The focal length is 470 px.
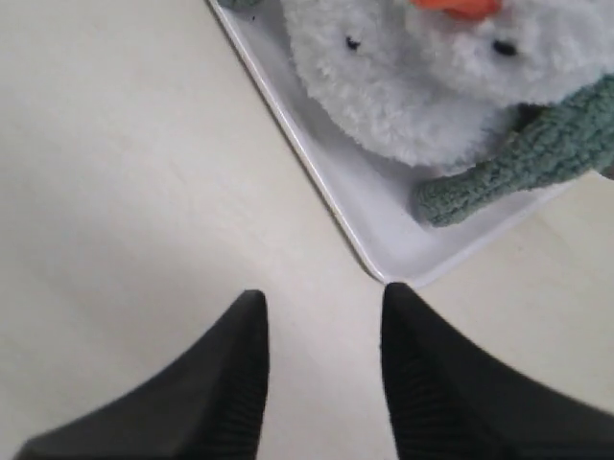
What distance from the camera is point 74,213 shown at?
0.852 ft

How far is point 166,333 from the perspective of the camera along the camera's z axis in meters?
0.27

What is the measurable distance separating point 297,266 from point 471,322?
0.12m

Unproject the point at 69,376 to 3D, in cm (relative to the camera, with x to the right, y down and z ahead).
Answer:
(-12.6, 8.8, 25.5)

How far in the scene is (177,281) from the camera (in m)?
0.27

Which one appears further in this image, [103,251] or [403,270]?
[403,270]

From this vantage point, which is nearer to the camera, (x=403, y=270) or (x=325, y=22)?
(x=325, y=22)

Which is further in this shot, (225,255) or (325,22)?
(225,255)

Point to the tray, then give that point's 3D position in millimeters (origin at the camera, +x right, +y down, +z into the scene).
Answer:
[384,230], at (50, 12, 301)

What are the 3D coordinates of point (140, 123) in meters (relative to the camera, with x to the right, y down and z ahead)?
(-0.094, -0.050, 0.270)

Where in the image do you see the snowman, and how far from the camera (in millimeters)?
[403,85], 201 millimeters

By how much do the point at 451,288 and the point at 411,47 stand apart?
17.7 cm

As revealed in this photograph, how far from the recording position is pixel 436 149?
8.42 inches

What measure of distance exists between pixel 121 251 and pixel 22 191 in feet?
0.19

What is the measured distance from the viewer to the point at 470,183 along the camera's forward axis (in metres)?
0.23

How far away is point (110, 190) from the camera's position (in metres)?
0.27

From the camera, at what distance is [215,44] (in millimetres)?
281

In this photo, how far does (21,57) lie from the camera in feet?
0.84
